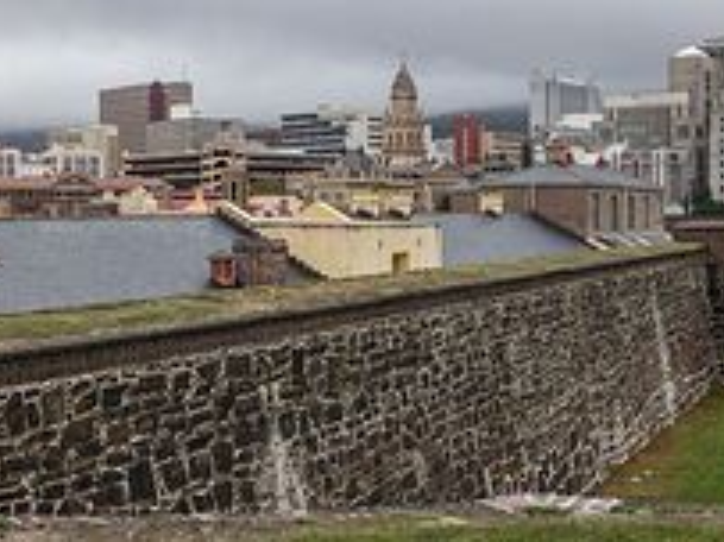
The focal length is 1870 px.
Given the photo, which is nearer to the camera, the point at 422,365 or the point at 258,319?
the point at 258,319

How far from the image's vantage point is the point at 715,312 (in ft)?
139

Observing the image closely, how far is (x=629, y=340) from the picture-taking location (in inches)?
1313

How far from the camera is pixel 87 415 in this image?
49.1 feet

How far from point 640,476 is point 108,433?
52.2ft

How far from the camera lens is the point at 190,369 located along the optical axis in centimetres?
1672

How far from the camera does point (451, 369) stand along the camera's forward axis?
23314 millimetres

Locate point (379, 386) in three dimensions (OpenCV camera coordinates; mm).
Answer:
(200, 1295, 20875)

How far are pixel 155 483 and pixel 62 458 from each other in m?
1.36

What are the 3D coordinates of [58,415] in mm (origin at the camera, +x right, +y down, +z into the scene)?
(-2373, 1131, 14623)

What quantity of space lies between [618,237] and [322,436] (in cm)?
3910

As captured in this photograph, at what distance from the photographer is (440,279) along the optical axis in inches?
1001

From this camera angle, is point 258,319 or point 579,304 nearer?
point 258,319

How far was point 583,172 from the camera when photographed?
60788mm

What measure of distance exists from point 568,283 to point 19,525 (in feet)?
69.2

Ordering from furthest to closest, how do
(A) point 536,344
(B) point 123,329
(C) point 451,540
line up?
(A) point 536,344, (B) point 123,329, (C) point 451,540

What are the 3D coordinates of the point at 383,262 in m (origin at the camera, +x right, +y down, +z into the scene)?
(0.43, -0.18, 37.53)

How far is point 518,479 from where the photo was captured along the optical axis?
82.1ft

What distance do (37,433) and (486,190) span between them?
4800cm

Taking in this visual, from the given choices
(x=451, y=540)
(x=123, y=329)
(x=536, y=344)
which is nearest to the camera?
(x=451, y=540)

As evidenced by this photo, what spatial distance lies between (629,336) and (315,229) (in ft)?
25.0

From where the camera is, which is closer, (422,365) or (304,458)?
(304,458)

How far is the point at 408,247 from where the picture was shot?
38.3 meters
